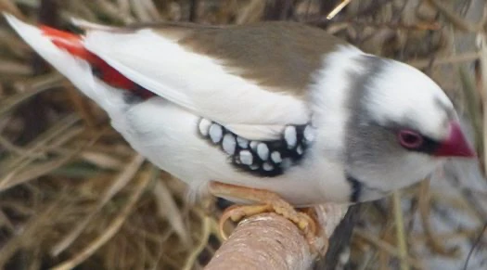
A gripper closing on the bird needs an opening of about 45 mm.
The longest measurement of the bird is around 110 mm.
